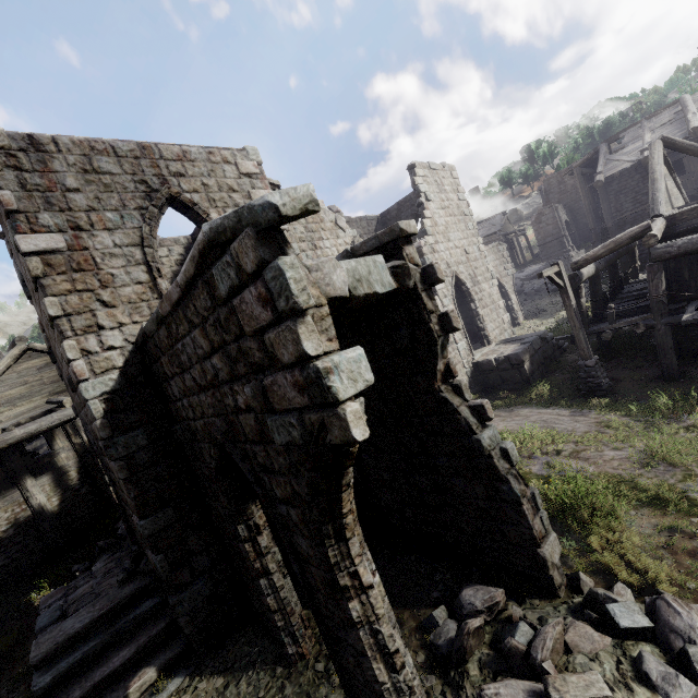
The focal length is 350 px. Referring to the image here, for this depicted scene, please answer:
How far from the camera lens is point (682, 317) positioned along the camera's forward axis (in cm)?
1091

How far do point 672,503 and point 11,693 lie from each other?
1501cm

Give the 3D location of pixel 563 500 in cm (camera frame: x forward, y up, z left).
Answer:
(762, -330, -468)

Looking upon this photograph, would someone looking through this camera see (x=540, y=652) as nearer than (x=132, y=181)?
Yes

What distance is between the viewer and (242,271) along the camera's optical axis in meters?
3.21

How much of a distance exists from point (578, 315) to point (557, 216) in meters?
34.9

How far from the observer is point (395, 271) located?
541cm

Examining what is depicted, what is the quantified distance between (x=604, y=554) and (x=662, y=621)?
5.00ft

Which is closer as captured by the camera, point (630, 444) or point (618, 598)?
point (618, 598)

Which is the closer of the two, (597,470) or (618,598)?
(618,598)

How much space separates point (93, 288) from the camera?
705cm

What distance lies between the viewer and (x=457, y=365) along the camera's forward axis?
15.4 meters

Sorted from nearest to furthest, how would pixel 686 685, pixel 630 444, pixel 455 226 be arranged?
pixel 686 685
pixel 630 444
pixel 455 226

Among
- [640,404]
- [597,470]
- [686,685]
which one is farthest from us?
[640,404]

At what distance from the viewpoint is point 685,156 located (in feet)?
67.6

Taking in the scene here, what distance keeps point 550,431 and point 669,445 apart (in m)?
2.79

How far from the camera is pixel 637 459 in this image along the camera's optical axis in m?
8.05

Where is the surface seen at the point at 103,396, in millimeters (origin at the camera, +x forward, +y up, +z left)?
(6789, -923, 4784)

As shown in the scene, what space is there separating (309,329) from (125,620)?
28.9 ft

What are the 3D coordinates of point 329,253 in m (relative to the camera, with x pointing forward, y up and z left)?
(11.87, 3.24, 0.65)

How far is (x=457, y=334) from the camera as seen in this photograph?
15891 mm

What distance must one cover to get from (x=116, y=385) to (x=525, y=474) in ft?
31.9

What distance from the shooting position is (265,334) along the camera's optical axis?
3.31 m
